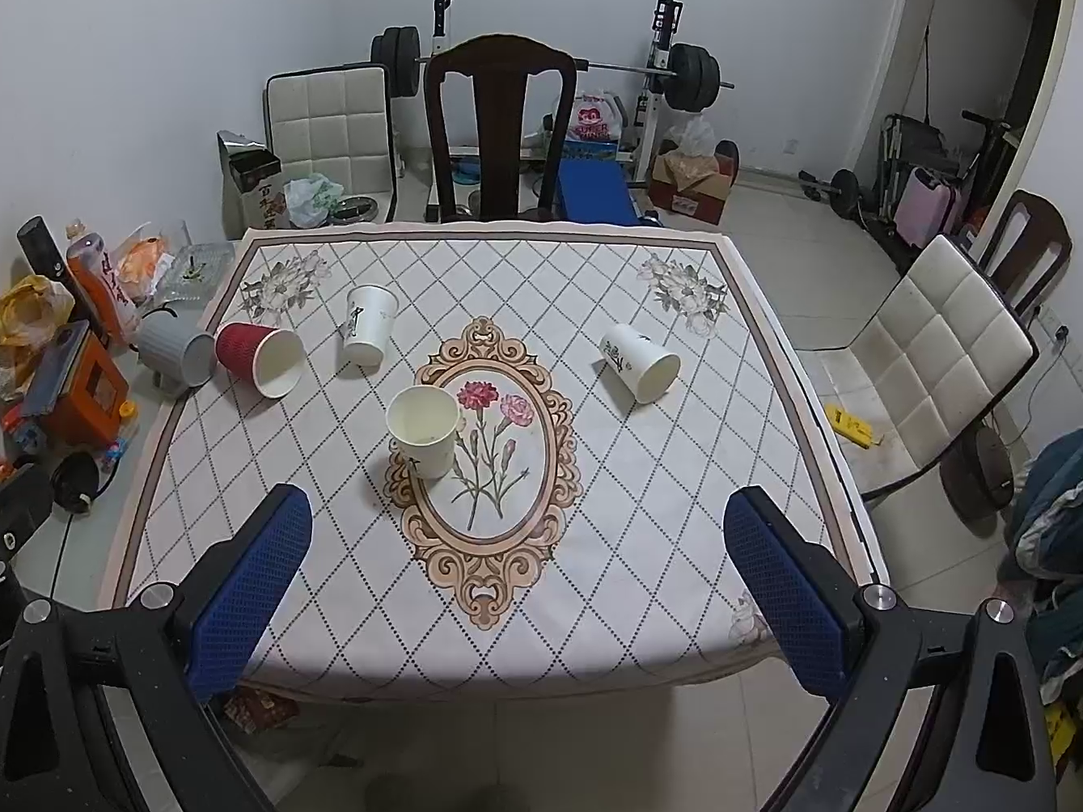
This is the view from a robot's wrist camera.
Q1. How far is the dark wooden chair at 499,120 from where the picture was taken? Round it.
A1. about 128 cm

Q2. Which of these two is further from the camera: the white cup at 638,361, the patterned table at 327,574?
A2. the white cup

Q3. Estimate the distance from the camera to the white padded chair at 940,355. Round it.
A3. about 81 cm

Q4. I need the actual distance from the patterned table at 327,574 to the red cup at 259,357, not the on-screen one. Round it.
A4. about 26 cm

